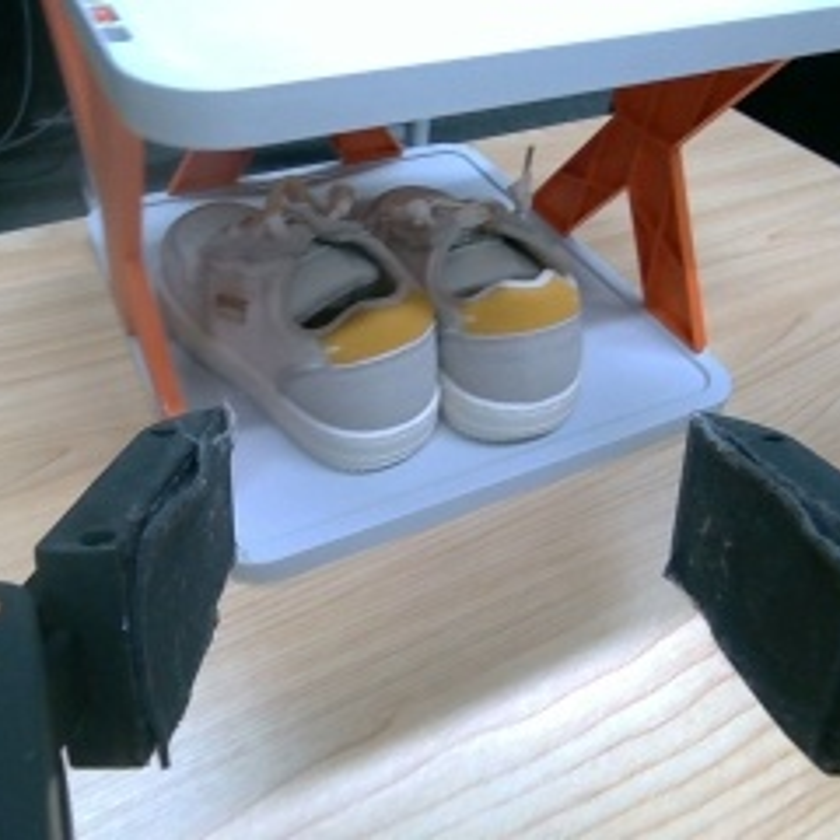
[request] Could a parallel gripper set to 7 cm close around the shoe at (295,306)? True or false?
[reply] false
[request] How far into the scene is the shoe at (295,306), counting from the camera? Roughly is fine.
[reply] about 28 cm
